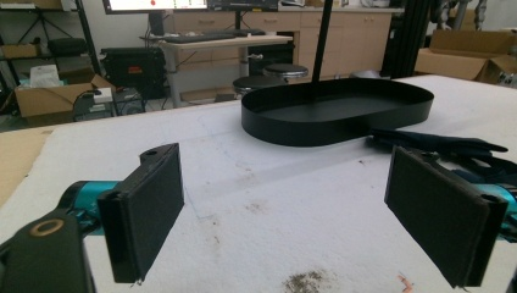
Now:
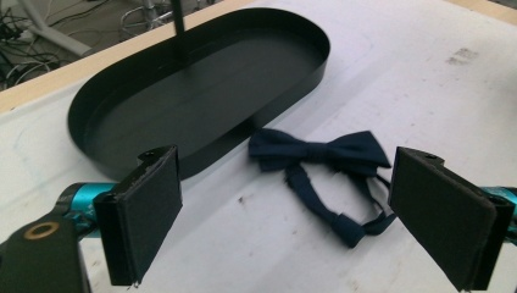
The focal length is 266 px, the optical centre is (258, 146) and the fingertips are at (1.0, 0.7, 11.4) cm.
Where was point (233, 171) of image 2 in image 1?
[353, 148]
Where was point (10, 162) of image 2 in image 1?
[194, 125]
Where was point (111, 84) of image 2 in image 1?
[262, 100]
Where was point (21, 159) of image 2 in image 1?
[201, 124]
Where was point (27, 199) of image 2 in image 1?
[204, 138]
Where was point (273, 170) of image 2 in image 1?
[389, 152]
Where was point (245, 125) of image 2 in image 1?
[359, 126]
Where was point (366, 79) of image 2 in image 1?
[470, 124]
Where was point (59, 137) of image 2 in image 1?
[226, 119]
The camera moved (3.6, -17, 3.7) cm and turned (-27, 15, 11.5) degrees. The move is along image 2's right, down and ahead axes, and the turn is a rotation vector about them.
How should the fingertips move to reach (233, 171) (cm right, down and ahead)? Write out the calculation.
In image 1: (353, 148)
Lens distortion: small
With the camera's turn undone = (353, 148) rotated by (27, -15, -11.5) degrees = (271, 3)
Disparity in y = 3 − 171 = -168 px
Pixels from centre = 3 − 146 = -143 px
Depth = (focal length × move down − pixels from centre × move ahead) / disparity = (266 × (-17) − (-143) × 3.7) / (-168) = (-4522 − (-529.1)) / (-168) = -3992.9 / (-168) = 23.8 cm
Right of the camera = (x − centre x) × depth / focal length = (233 − 258) × 23.8 / 266 = -2.2 cm
Down from the camera = (y − centre y) × depth / focal length = (171 − 146) × 23.8 / 266 = 2.2 cm
Offset = (right, down, depth) − fingertips = (-2.2, 2.2, 23.8) − (1.0, 0.7, 11.4) = (-3.2, 1.5, 12.4) cm
Between the fingers? no
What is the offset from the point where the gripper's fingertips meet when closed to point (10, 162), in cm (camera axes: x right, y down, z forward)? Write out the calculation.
In image 1: (194, 125)
Lens distortion: small
With the camera's turn undone = (194, 125) rotated by (27, -15, -11.5) degrees = (75, -2)
Disparity in y = -2 − 162 = -164 px
Pixels from centre = -2 − 146 = -148 px
Depth = (focal length × move down − pixels from centre × move ahead) / disparity = (266 × (-17) − (-148) × 3.7) / (-164) = (-4522 − (-547.6)) / (-164) = -3974.4 / (-164) = 24.2 cm
Right of the camera ≈ -22.9 cm
Down from the camera ≈ 1.5 cm
Offset = (right, down, depth) − fingertips = (-22.9, 1.5, 24.2) − (1.0, 0.7, 11.4) = (-23.9, 0.8, 12.8) cm
Between the fingers? no
